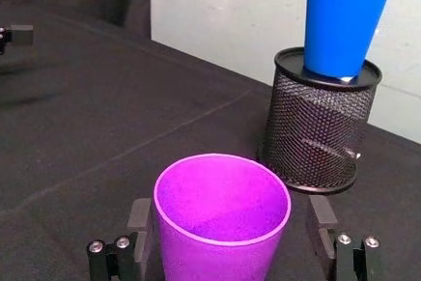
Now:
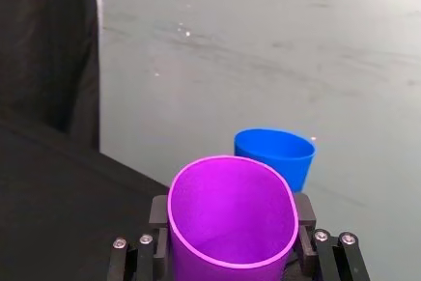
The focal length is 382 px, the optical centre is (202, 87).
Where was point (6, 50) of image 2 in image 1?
out of view
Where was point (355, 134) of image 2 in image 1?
out of view
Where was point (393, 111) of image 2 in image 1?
out of view
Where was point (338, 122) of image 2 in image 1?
[404, 10]
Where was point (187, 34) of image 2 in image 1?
out of view
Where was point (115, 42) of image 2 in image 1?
out of view
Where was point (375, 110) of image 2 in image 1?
out of view
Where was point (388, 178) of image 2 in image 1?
out of view
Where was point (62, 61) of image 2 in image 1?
out of view
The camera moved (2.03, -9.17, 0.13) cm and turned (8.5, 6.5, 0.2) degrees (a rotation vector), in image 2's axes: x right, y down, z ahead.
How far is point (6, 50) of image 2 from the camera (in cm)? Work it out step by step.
In image 1: out of view, so can't triangulate
Depth ≈ 84.0 cm
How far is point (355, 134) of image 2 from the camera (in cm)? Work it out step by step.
In image 1: out of view, so can't triangulate
Depth ≈ 64.8 cm
